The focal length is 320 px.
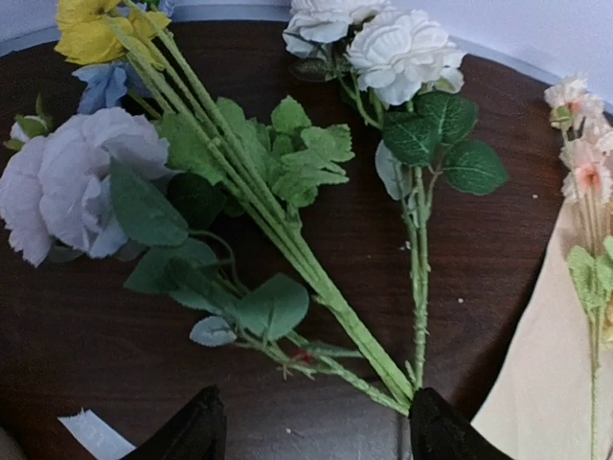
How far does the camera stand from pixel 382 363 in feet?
0.59

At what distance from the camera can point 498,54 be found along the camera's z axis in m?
0.26

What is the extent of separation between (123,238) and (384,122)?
156mm

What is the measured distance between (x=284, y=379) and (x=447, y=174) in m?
0.15

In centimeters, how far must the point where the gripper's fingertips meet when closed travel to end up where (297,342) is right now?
8.7

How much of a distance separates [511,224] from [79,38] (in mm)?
327

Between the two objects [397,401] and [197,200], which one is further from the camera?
[397,401]

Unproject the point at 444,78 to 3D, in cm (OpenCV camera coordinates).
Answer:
(7.9, -9.8, 16.9)

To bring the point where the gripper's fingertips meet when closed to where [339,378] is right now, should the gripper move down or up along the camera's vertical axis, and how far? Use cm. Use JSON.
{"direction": "down", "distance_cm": 3.2}

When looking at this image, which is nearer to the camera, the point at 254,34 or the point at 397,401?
the point at 397,401

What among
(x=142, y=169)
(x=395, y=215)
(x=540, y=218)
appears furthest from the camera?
(x=540, y=218)

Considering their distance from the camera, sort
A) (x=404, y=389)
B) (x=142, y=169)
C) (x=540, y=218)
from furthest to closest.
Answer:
(x=540, y=218) > (x=404, y=389) > (x=142, y=169)

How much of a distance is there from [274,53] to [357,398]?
0.24 metres

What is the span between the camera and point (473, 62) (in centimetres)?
24.4

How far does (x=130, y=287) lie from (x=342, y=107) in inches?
6.78

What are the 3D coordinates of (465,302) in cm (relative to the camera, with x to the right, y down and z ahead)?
(10.6, 4.4, 20.8)

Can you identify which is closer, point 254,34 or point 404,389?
point 404,389

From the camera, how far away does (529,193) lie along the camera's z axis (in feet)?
0.77

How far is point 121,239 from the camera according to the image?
0.398 feet

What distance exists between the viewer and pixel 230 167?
0.16 m

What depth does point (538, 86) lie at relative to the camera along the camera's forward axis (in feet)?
0.86

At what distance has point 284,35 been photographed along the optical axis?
7.11 inches

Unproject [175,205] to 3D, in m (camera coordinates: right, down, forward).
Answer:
(-0.065, -0.016, 0.141)

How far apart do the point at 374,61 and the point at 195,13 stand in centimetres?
16.0

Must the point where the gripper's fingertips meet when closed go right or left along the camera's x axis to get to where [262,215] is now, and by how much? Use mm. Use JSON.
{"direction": "left", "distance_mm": 28}

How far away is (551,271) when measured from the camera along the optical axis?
227 millimetres

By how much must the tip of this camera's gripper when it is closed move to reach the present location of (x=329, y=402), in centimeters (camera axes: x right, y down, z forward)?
(0.8, 4.7, 8.9)
